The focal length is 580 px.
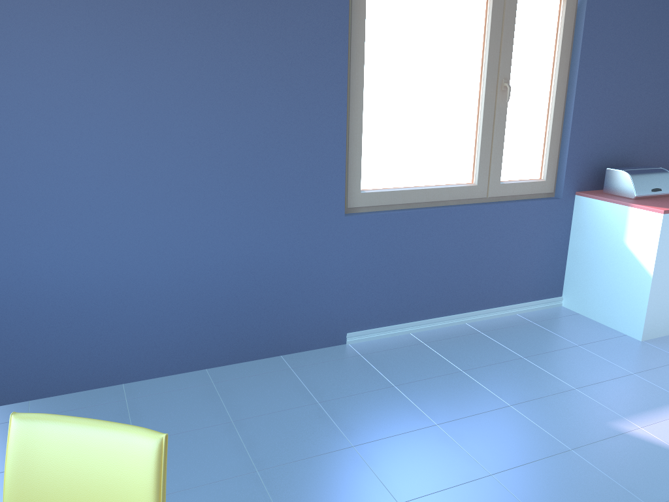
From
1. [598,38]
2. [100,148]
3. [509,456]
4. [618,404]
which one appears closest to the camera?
[509,456]

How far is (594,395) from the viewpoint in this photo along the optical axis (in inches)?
105

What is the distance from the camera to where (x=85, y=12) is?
2.26 metres

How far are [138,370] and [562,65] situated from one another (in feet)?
9.31

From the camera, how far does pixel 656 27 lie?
11.5ft

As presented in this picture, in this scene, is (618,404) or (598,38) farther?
(598,38)

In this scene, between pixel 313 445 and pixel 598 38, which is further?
pixel 598 38

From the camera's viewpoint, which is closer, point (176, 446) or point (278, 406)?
point (176, 446)

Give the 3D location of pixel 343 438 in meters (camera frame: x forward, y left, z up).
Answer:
(2.31, -0.04, -0.75)

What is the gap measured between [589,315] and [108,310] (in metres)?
2.77

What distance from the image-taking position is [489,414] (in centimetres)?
250

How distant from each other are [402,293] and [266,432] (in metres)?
1.21

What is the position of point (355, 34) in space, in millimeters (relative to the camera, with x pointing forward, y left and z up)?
(2783, -102, 1040)

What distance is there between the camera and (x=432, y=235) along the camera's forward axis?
10.6 ft

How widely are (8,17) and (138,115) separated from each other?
1.85 ft

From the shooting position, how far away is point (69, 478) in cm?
116

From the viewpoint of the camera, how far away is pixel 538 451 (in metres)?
2.25

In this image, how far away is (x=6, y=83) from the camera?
2.21 meters

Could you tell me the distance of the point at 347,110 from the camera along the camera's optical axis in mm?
2888

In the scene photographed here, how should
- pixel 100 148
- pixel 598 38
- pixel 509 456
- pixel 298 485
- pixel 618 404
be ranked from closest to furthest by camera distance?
pixel 298 485
pixel 509 456
pixel 100 148
pixel 618 404
pixel 598 38

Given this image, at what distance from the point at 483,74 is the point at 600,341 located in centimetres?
162

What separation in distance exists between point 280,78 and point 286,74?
0.11ft

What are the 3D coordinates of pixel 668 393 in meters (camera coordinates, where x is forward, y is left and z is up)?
(2.71, -1.56, -0.66)
